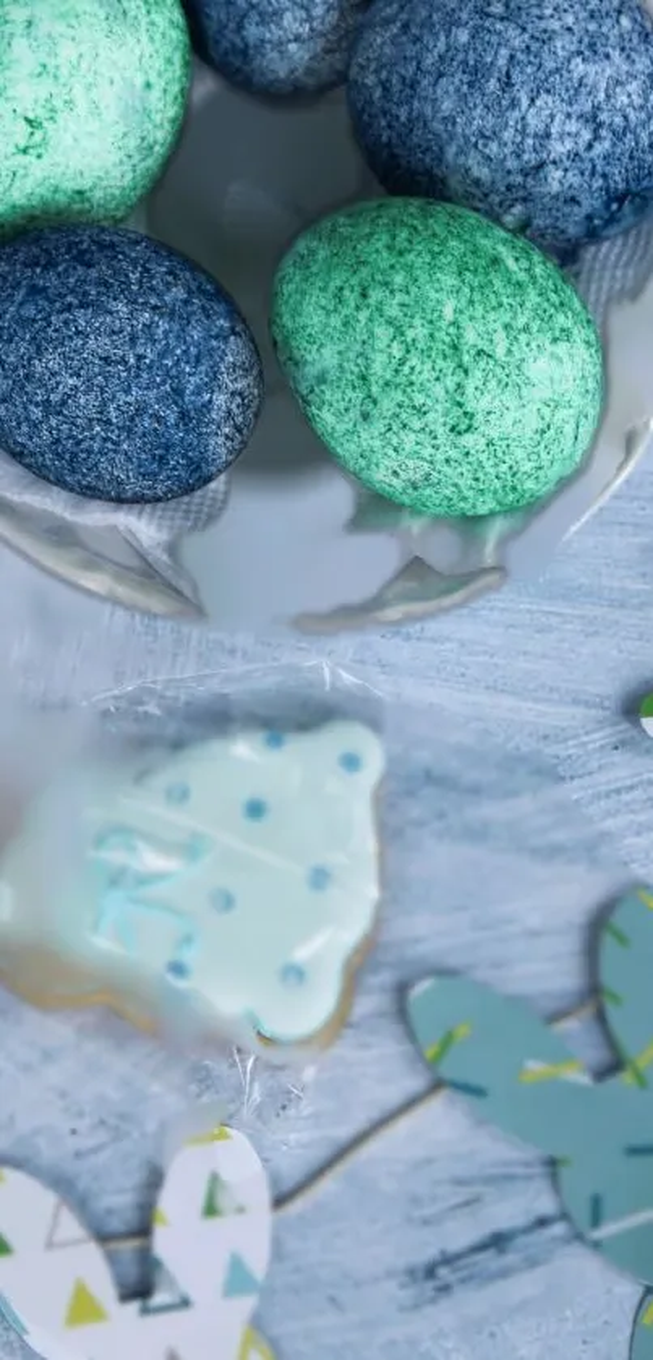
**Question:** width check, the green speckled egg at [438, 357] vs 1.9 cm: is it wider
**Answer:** Yes.

